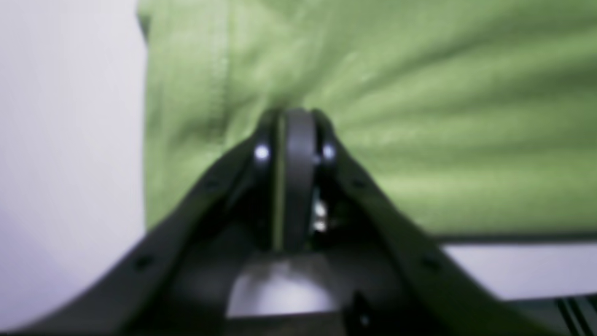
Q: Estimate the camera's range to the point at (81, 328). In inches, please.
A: 1.9 in from the camera.
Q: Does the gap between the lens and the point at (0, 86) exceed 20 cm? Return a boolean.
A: false
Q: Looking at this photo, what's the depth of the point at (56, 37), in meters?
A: Maybe 0.110 m.
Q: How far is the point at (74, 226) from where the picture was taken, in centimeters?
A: Around 12.7 cm.
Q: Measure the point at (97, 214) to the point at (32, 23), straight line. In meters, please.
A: Close to 0.070 m.
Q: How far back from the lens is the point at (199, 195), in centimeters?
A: 8.2 cm or so.
